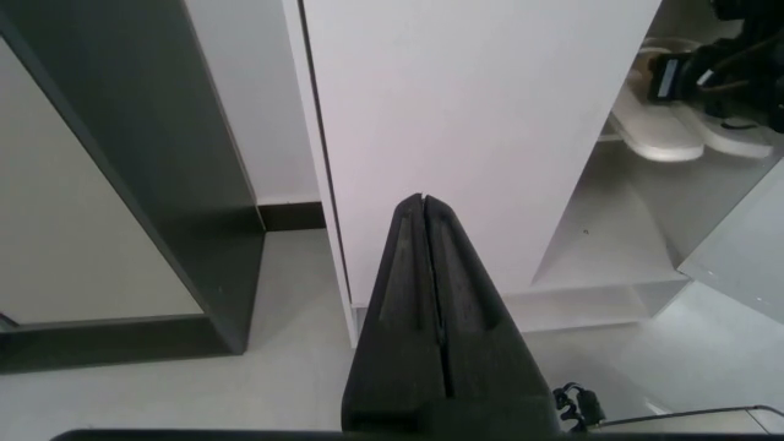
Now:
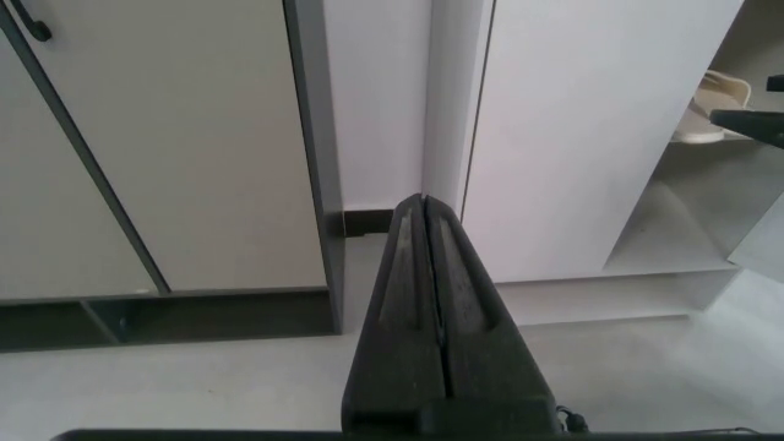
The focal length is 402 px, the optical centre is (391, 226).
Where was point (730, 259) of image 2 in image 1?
[680, 269]
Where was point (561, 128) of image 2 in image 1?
[442, 137]
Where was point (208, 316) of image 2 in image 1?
[93, 337]
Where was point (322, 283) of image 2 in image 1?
[198, 310]
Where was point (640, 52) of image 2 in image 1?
[533, 36]
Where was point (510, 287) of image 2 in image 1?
hidden
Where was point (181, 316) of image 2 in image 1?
[62, 338]
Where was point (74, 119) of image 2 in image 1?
out of view
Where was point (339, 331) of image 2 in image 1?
[237, 350]
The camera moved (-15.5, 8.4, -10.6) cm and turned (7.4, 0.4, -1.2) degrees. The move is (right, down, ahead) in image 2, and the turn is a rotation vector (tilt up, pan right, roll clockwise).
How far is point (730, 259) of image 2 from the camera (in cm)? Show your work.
Same point in image 1: (680, 269)
Lens distortion: small
With the camera's turn undone = (680, 269) rotated by (-7.4, -0.4, 1.2) degrees = (681, 328)
Parallax in y = 328 - 259 = 69 px
Pixels from centre = 328 - 226 = 102 px
Depth = (focal length × move down - pixels from centre × move ahead) / parallax = (402 × 8.4 - 102 × (-10.6)) / 69 = (3376.8 - (-1081.2)) / 69 = 4458 / 69 = 64.6 cm
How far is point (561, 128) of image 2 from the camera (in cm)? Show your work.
Same point in image 1: (442, 137)
Lens distortion: small
With the camera's turn undone = (442, 137) rotated by (-7.4, -0.4, 1.2) degrees = (439, 191)
Parallax in x = 439 - 561 = -122 px
Pixels from centre = 439 - 391 = 48 px
Depth = (focal length × move right - pixels from centre × move ahead) / parallax = (402 × (-15.5) - 48 × (-10.6)) / (-122) = (-6231 - (-508.8)) / (-122) = -5722.2 / (-122) = 46.9 cm
